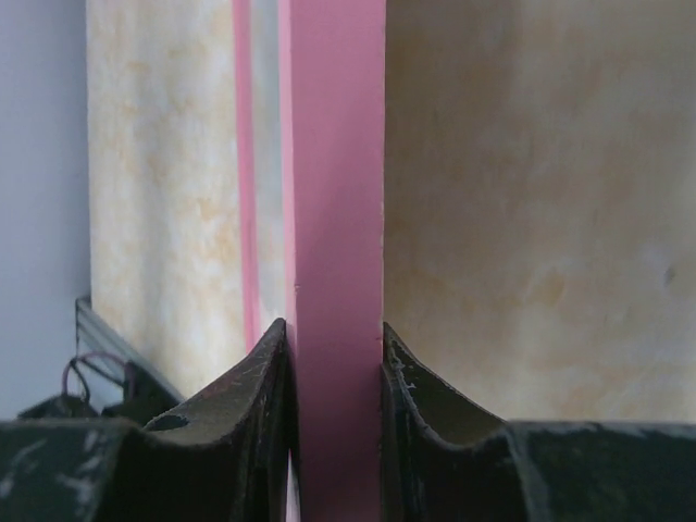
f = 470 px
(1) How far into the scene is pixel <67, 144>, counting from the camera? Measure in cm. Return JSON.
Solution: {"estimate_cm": 71.1}
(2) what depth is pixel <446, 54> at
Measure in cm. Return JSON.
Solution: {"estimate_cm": 28.6}
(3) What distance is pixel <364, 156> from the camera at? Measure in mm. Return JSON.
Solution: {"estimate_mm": 98}
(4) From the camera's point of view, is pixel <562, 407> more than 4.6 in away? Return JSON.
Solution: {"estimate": true}
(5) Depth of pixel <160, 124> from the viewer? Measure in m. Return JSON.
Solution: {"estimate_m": 0.530}
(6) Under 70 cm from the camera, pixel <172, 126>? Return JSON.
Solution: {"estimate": true}
